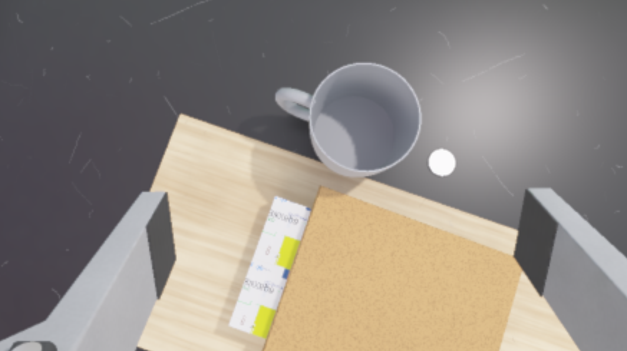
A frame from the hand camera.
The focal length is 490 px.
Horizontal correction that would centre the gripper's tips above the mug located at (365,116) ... 88 millimetres
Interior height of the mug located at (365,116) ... 80 millimetres
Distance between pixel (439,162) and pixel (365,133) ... 75 millimetres
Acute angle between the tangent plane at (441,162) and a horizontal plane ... 0°
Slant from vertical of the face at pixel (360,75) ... 1°
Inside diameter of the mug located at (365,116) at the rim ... 82 millimetres
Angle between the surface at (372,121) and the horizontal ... 0°
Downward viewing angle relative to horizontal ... 84°
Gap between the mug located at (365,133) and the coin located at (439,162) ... 36 millimetres
